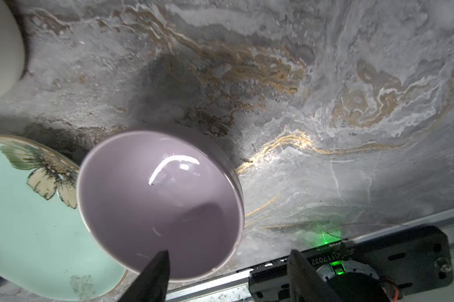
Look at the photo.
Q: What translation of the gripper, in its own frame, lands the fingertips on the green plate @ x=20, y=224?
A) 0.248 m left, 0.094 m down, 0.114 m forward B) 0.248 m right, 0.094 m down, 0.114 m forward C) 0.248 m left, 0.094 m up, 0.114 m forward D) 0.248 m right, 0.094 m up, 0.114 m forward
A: A)
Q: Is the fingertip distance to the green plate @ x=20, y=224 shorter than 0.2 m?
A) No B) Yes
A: A)
